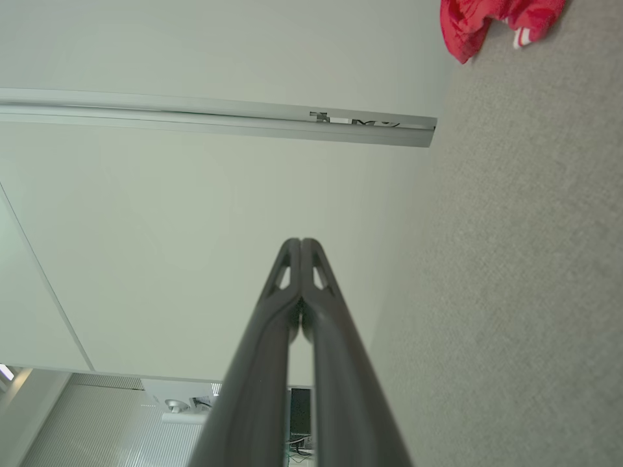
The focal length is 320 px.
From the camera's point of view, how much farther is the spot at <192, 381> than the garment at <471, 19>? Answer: 101.2 centimeters
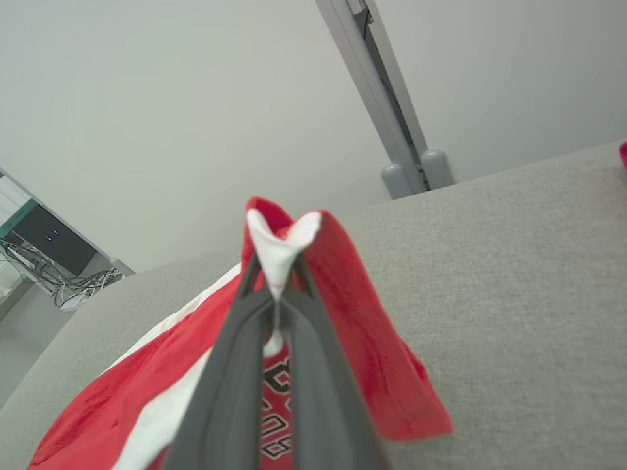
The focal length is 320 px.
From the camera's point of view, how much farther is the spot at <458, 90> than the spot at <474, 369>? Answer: 31.7 centimeters
